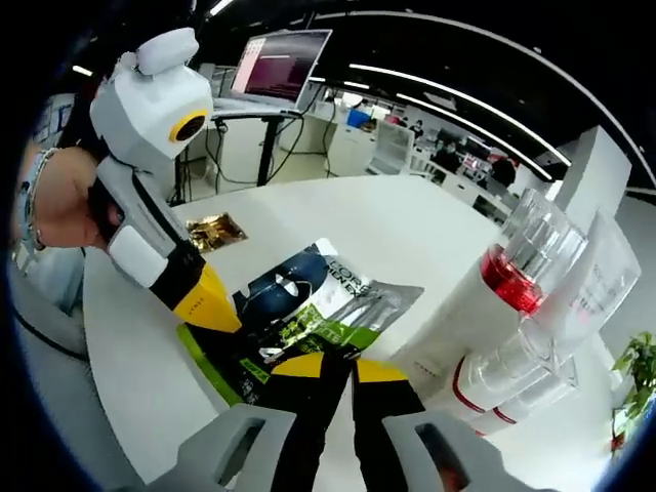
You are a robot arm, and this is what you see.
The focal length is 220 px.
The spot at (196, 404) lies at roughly 9 centimetres from the camera.
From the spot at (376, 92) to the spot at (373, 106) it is 45 centimetres.
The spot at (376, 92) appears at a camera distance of 401 centimetres.
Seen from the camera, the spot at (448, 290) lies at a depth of 28 centimetres.
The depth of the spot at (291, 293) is 16 centimetres.
